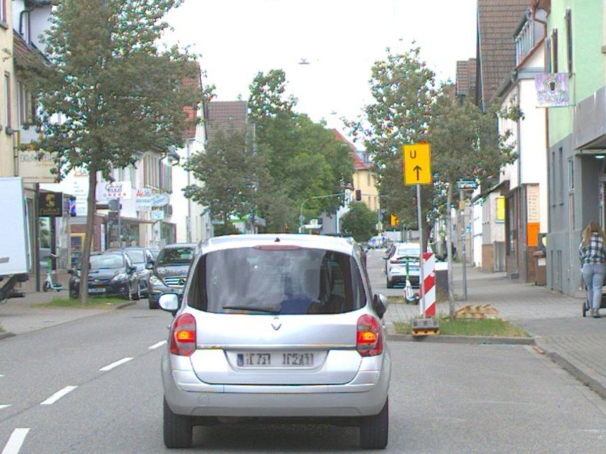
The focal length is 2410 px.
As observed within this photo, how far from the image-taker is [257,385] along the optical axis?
16653 millimetres

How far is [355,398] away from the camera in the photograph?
54.8 ft

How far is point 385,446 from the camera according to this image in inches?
674

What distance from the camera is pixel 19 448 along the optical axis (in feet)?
57.5

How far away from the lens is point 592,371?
92.2 feet

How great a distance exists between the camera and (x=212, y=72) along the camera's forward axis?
62.1 meters

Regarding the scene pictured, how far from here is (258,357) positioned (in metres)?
16.6
